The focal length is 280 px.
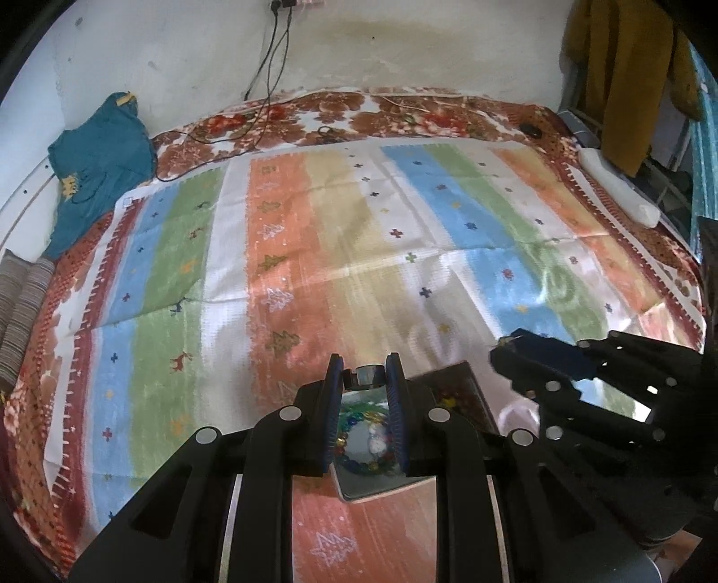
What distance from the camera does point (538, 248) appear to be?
1.356 feet

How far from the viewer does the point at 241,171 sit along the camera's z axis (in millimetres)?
516

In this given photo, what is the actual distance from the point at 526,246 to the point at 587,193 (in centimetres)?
48.2

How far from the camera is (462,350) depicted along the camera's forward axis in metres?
0.30

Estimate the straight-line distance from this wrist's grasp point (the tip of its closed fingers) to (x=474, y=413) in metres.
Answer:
0.14

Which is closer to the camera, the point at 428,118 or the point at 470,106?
the point at 428,118

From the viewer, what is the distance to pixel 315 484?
210mm

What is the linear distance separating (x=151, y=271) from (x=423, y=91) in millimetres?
973

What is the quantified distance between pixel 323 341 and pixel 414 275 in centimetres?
14.9

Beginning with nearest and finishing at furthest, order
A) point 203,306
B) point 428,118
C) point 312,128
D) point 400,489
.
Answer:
point 400,489, point 203,306, point 312,128, point 428,118

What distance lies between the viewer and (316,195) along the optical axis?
46.7 cm

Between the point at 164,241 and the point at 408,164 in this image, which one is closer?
the point at 164,241

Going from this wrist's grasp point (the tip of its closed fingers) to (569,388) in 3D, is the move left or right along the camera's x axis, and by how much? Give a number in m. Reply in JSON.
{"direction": "right", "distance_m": 0.096}

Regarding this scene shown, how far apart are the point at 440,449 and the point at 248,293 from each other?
0.33 m

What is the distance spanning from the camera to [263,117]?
2.221 ft

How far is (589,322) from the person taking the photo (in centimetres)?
32.5

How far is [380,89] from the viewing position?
0.74 metres

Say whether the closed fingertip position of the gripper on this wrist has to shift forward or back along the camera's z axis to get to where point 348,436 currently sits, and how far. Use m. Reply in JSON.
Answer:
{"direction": "forward", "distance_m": 0.112}

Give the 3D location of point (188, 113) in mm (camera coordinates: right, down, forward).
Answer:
(-596, -618, 640)

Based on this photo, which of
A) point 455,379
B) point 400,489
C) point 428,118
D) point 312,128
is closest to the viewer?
point 400,489

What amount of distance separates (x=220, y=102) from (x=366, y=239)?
0.78 m

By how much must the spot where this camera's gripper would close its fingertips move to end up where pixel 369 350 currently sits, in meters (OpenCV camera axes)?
(0.006, 0.027, 0.172)

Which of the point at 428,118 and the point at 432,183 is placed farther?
the point at 428,118

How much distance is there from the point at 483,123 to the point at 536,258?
0.61 meters

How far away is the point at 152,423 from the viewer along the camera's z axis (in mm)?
222

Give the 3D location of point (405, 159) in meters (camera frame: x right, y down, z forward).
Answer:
(0.094, -0.308, 0.568)

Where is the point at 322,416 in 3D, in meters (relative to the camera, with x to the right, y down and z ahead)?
(-0.012, 0.036, 0.076)
